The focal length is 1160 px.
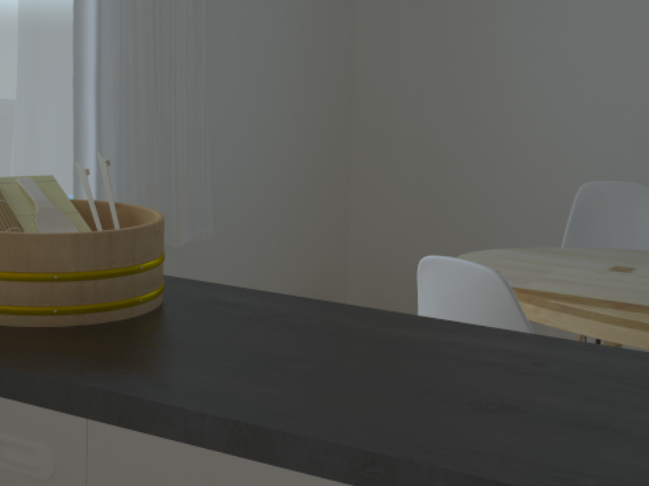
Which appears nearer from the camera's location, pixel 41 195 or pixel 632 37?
pixel 41 195

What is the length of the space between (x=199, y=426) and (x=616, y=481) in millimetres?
456

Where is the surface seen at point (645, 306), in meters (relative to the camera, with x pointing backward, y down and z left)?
(-3.06, 0.16, -0.81)

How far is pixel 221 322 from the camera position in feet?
5.81

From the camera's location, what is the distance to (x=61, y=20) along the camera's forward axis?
3823mm

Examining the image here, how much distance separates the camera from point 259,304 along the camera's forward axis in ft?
6.24

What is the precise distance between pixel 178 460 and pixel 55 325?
1.36 feet

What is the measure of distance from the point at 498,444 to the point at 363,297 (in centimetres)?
446

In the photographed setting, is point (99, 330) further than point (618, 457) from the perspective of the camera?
Yes

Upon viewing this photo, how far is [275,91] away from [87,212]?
300 centimetres

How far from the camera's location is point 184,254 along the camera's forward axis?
449 centimetres

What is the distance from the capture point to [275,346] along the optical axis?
1651 mm

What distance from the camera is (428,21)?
5.39 m

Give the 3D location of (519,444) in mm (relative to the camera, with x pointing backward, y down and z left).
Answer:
(-1301, 213, -207)

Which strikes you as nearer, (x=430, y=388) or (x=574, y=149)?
(x=430, y=388)

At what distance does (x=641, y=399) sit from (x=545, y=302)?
1621 mm

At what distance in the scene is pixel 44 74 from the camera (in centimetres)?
378

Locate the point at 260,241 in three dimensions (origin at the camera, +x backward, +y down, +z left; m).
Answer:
(-4.99, -0.01, 0.27)

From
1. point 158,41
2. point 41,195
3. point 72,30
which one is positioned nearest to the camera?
point 41,195

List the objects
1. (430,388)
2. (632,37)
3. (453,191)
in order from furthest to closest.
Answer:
(453,191), (632,37), (430,388)

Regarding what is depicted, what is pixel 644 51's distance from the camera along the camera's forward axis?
497 cm

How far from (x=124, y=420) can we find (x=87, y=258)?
365mm

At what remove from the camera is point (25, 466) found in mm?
1504
